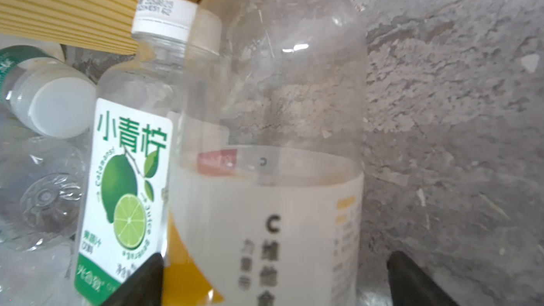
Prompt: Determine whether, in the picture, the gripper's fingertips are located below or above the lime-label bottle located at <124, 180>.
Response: The gripper's fingertips appear below the lime-label bottle located at <124, 180> in the picture.

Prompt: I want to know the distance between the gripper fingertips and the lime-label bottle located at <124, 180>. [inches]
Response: That's about 3.0 in.

